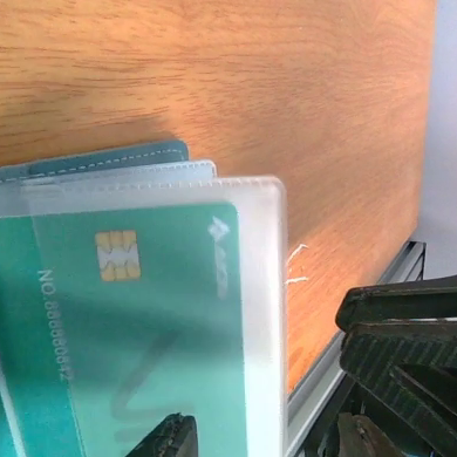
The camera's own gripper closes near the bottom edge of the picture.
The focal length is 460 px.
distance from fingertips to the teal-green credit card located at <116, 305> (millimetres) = 45
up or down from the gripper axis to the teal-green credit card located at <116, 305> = up
